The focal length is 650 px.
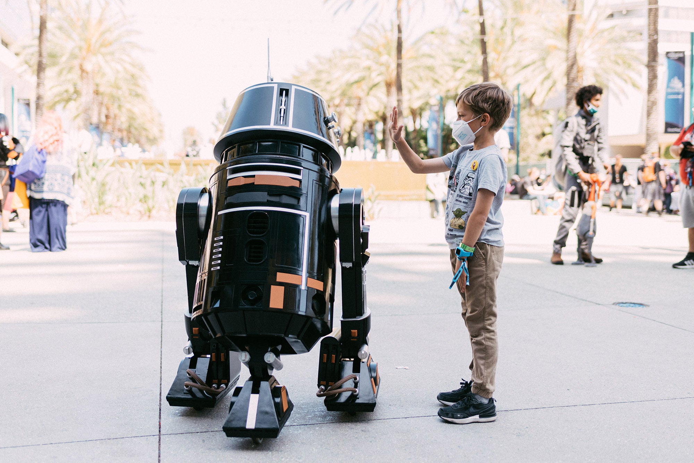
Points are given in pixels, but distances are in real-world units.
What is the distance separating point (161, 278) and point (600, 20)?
32263mm

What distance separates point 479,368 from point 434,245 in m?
6.77

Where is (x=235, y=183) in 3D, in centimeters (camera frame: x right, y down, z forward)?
(-47, -20, 274)

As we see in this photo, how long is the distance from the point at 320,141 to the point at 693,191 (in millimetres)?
5599

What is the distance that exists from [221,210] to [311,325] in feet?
2.03

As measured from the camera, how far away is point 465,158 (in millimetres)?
3043

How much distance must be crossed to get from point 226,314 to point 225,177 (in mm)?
611

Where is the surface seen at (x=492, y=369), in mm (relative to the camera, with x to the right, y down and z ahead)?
(665, 629, 2947)

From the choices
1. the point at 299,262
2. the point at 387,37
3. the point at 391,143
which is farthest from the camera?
the point at 387,37

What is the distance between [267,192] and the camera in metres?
2.69

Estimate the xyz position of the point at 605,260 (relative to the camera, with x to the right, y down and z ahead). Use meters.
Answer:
(3.22, 0.36, 8.02)

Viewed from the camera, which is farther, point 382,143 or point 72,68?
point 382,143

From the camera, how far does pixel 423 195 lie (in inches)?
727

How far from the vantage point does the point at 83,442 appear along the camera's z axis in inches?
104

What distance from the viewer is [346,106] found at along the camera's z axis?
166 feet

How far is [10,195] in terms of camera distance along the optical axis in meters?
9.85

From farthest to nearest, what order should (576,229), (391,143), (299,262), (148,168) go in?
1. (391,143)
2. (148,168)
3. (576,229)
4. (299,262)

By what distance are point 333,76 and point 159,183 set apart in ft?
88.5

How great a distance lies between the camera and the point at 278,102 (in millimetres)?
2938

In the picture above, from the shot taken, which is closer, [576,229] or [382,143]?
[576,229]

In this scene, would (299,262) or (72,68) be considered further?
(72,68)

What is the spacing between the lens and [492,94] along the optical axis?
2902 mm

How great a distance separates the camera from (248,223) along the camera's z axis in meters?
2.66
